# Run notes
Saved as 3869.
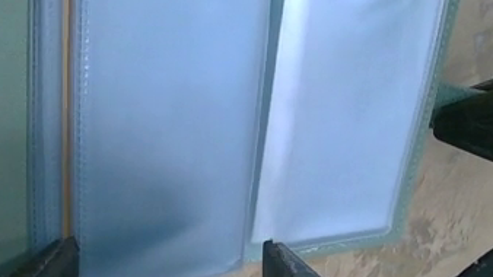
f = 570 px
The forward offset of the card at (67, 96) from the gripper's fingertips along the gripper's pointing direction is 2.4 cm.
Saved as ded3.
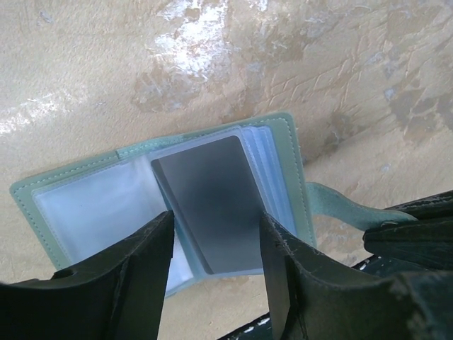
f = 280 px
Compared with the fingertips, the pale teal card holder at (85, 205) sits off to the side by 7.4 cm left.
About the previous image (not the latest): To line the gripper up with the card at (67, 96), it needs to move 2.4 cm left.
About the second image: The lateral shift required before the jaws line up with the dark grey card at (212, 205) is 0.2 cm left.
